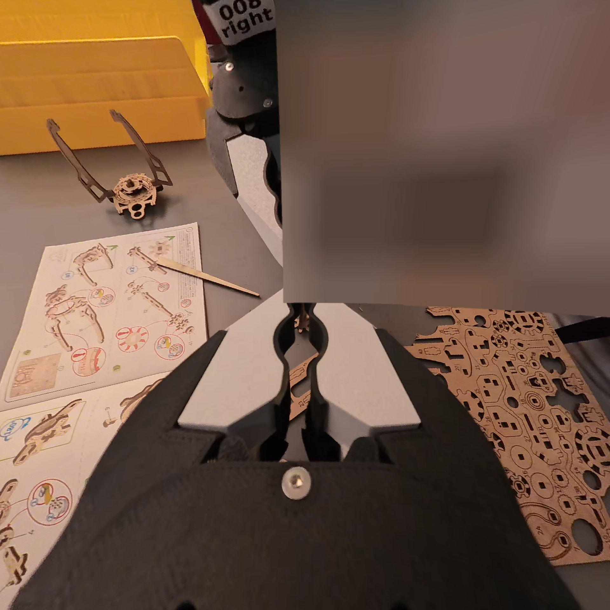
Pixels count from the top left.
### Can you tell how far point (500,385) is from the camera in cm? Round it.
About 19 cm.

### how far away is point (99,394) from point (260,244)
Measure in cm. Round it.
About 18 cm.

### Which of point (99,394) or point (453,413) is the shorter distance from the camera?
Point (453,413).

### So how much further back is point (260,244) than point (240,36), then in cm? Round it.
About 9 cm.

### Measure point (500,385) to point (200,337), straight line. Measure in cm. Round it.
About 23 cm.

